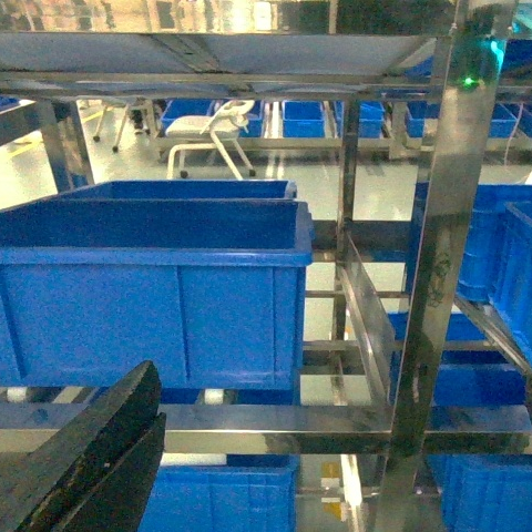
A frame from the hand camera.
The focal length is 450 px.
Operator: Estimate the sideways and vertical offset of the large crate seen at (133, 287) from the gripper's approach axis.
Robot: Left by 18.9 cm, then down by 17.7 cm
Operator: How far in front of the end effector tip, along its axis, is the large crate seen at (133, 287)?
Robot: 32.1 cm
